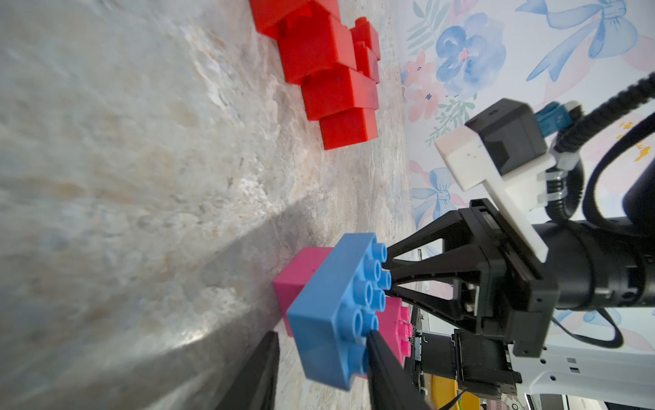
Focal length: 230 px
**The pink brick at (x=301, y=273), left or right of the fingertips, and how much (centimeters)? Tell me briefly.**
Probably 1.0 centimeters left.

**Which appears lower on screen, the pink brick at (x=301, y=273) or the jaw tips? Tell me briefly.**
In the frame, the jaw tips appear lower than the pink brick at (x=301, y=273).

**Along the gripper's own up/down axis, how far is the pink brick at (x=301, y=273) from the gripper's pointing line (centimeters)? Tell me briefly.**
Shift 1.3 centimeters up to line up.

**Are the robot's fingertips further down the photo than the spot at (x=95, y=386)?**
No.

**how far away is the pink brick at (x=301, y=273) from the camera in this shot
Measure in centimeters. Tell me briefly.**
Estimated at 10.8 centimeters.

